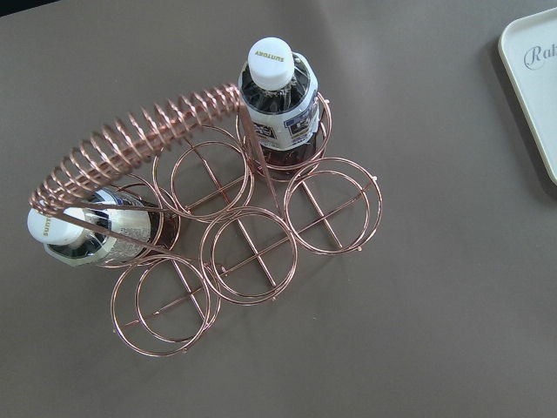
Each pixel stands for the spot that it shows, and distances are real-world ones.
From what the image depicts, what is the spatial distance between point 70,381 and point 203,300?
174mm

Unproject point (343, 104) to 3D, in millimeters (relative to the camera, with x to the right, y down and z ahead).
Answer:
(78, -128, 488)

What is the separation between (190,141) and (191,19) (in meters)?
0.157

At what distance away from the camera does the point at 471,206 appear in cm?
47.1

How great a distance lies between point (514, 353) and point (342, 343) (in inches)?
7.57

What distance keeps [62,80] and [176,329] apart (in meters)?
0.335

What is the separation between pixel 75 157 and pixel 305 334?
0.362 meters

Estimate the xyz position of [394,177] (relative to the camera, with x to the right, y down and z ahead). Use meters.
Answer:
(0.136, -0.040, 0.477)

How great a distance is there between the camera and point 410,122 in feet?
1.589

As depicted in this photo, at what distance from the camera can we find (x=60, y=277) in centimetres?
47.1

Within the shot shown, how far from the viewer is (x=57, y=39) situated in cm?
50.6

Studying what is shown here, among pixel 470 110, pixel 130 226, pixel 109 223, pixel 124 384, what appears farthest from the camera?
pixel 470 110

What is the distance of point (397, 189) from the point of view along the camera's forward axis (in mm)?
475

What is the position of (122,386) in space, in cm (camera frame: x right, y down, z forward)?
(-17.6, 19.7, 45.5)

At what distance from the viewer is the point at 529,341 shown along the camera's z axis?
451mm

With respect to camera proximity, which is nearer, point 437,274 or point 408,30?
point 437,274

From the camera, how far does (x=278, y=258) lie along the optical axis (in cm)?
46.7

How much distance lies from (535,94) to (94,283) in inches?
22.36

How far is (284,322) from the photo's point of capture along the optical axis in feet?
1.506

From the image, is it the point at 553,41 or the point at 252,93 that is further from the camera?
the point at 553,41

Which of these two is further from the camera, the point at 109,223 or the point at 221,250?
the point at 221,250

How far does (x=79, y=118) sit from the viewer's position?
1.617ft

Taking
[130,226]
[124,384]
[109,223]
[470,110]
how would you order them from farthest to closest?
[470,110] → [124,384] → [130,226] → [109,223]
